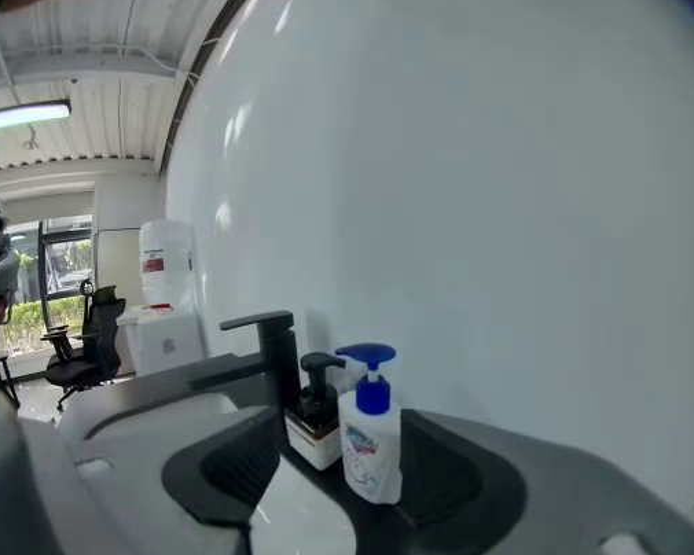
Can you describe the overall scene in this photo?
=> The view shows a washing area with a black faucet and two pump dispensers standing beside a plain pale wall. In the background there is a black office chair near a window, along with a large water jug on a white unit. A bright light hangs from a ribbed white ceiling.
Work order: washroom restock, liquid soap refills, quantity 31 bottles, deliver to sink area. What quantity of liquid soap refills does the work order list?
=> 31 bottles
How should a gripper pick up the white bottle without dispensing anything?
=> Grip it around the body and avoid pressing down on the top.
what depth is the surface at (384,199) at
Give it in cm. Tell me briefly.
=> Depth: 22.0cm.
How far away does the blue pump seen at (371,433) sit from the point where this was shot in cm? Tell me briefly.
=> It's 13.8cm away.
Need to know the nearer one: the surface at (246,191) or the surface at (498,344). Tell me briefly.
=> The surface at (498,344) is the nearer one.
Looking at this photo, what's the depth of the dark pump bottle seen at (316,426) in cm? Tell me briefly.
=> The camera is 18.8cm from the dark pump bottle seen at (316,426).
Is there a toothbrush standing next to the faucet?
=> No, there is no toothbrush next to the faucet.
